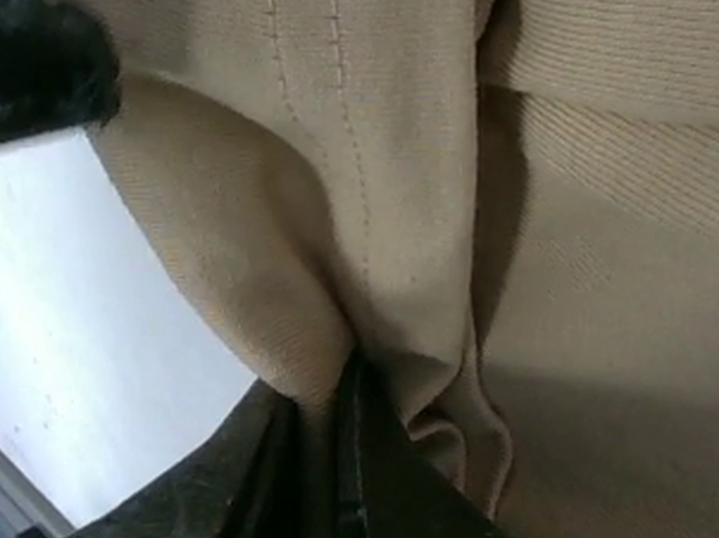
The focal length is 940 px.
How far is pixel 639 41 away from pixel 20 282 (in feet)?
0.83

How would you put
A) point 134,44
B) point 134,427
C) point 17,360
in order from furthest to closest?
point 17,360 → point 134,427 → point 134,44

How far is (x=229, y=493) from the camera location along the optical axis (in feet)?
0.30

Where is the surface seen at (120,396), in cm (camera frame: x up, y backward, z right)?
(-3.6, -26.7, -6.8)

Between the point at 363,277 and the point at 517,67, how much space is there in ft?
0.12

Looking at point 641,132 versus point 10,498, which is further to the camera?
point 10,498

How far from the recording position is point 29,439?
1.238 feet

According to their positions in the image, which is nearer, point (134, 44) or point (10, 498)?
point (134, 44)

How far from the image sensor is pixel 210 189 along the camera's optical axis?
0.385 ft

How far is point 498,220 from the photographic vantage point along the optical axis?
4.35 inches

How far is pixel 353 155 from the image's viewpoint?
0.355 ft

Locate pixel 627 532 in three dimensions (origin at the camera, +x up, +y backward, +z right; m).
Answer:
(-0.033, -0.118, 0.034)

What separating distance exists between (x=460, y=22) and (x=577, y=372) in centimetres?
4.4

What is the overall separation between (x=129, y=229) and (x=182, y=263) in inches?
3.75

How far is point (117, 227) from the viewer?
0.718 feet

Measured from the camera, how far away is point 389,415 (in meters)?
0.12

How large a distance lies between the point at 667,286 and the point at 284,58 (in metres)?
0.05

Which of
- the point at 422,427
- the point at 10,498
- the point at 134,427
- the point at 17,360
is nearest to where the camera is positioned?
the point at 422,427

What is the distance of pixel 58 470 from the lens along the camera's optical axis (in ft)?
1.18

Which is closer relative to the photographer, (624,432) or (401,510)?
(401,510)

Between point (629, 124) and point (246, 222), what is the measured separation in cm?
5.0

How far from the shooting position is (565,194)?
0.10 m

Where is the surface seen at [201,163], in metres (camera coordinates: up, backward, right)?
(0.013, -0.116, -0.020)
